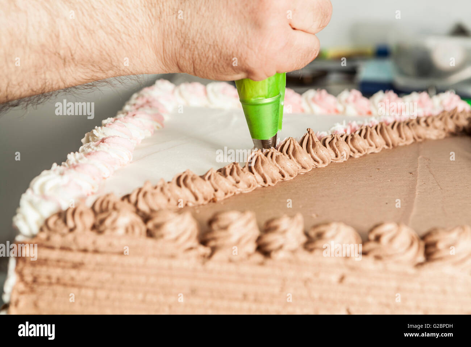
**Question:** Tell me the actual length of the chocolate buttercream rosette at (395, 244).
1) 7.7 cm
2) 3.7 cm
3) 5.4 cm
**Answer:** 2) 3.7 cm

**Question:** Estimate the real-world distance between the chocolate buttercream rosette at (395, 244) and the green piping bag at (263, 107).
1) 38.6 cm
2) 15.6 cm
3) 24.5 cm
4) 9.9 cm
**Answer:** 2) 15.6 cm

